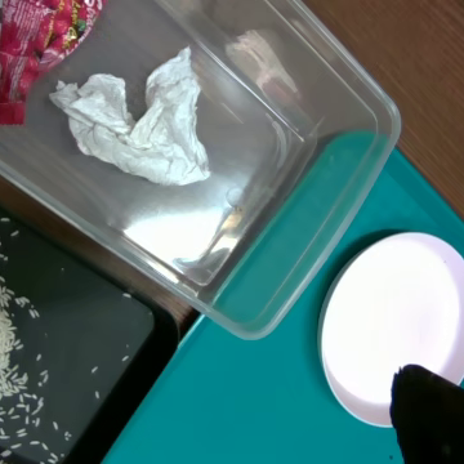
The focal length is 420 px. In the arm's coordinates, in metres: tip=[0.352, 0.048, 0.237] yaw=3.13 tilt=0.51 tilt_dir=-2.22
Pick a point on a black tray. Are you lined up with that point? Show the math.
Black tray: pixel (99, 326)
Going straight down, the gripper lands at: (95, 259)
Gap right in the picture ≈ 0.004 m
Gap up in the picture ≈ -0.053 m
Picture right, in the arm's axes = (cos(yaw), sin(yaw)) = (cos(3.13), sin(3.13)) = (-1.000, 0.012)
Picture up, in the arm's axes = (-sin(yaw), cos(yaw)) = (-0.012, -1.000)
Move = gap right · picture right + gap up · picture up = 0.004 · (-1.000, 0.012) + (-0.053) · (-0.012, -1.000) = (-0.003, 0.053) m
New position = tip + move = (0.352, 0.048) + (-0.003, 0.053) = (0.349, 0.101) m
Distance to move = √((-0.003)² + 0.053²) = 0.053 m
Lined up (within 0.02 m)? 0.053 ≥ 0.02, so no
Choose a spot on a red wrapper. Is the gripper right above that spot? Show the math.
Red wrapper: pixel (43, 27)
Going straight down, the gripper lands at: (95, 259)
Gap right in the picture ≈ -0.037 m
Gap up in the picture ≈ 0.160 m
Picture right, in the arm's axes = (cos(yaw), sin(yaw)) = (cos(3.13), sin(3.13)) = (-1.000, 0.012)
Picture up, in the arm's axes = (-sin(yaw), cos(yaw)) = (-0.012, -1.000)
Move = gap right · picture right + gap up · picture up = -0.037 · (-1.000, 0.012) + 0.160 · (-0.012, -1.000) = (0.035, -0.160) m
New position = tip + move = (0.352, 0.048) + (0.035, -0.160) = (0.387, -0.112) m
Distance to move = √(0.035² + (-0.160)²) = 0.164 m
Lined up (within 0.02 m)? 0.164 ≥ 0.02, so no
